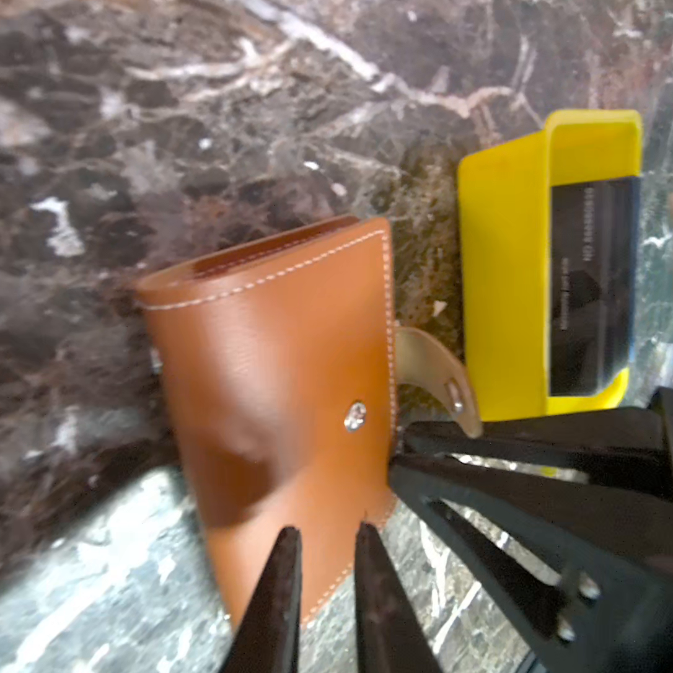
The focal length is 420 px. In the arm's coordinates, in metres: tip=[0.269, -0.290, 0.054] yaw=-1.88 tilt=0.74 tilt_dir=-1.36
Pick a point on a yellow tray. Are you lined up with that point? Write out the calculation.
Yellow tray: pixel (501, 273)
Where the gripper would land if it went straight down: (274, 510)
Error right in the picture ≈ 0.102 m
Error up in the picture ≈ 0.055 m
Picture right, in the arm's axes = (cos(yaw), sin(yaw)) = (cos(-1.88), sin(-1.88)) = (-0.304, -0.953)
Picture up, in the arm's axes = (-sin(yaw), cos(yaw)) = (0.953, -0.304)
Move = error right × picture right + error up × picture up = 0.102 × (-0.304, -0.953) + 0.055 × (0.953, -0.304) = (0.021, -0.114) m
Target = tip + move = (0.269, -0.290) + (0.021, -0.114) = (0.290, -0.404) m
Length of the move = √(0.021² + (-0.114)²) = 0.116 m
Lined up (within 0.02 m)? 0.116 ≥ 0.02, so no
